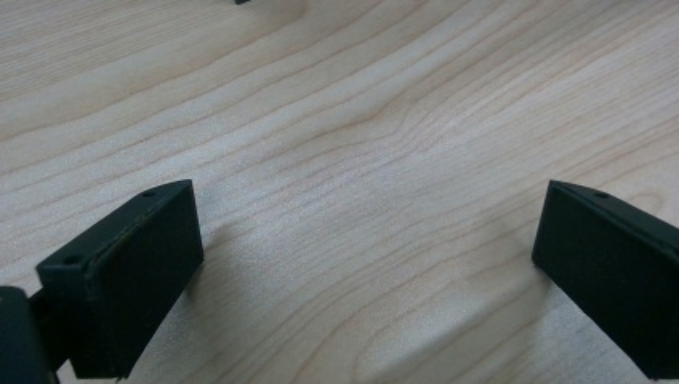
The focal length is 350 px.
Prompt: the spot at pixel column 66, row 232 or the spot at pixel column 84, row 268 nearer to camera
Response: The spot at pixel column 84, row 268.

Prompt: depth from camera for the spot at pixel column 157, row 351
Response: Roughly 0.089 metres.

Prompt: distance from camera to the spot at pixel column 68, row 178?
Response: Roughly 0.131 metres.

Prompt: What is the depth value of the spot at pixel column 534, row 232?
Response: Roughly 0.125 metres.

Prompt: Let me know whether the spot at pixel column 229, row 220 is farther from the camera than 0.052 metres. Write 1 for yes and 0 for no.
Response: 1

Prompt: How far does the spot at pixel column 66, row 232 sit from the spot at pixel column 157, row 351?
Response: Roughly 0.064 metres.

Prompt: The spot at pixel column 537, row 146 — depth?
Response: Roughly 0.143 metres.

